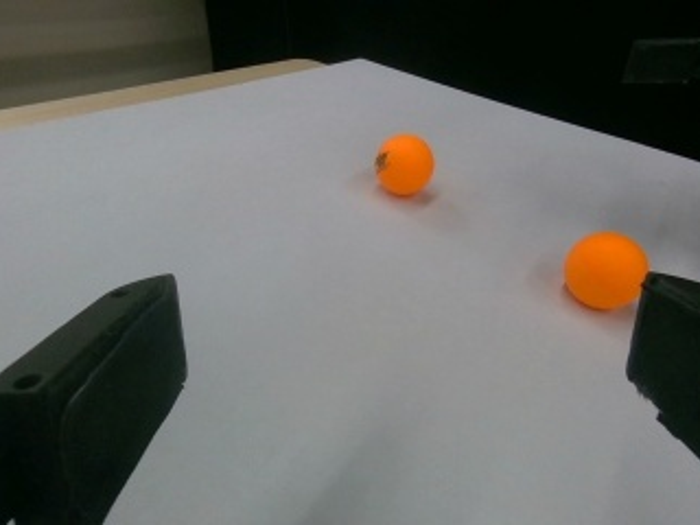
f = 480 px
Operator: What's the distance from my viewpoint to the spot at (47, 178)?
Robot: Around 11.6 inches.
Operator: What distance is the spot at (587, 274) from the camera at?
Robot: Close to 9.3 inches.
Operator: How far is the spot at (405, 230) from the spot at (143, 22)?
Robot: Roughly 56.1 inches in a straight line.
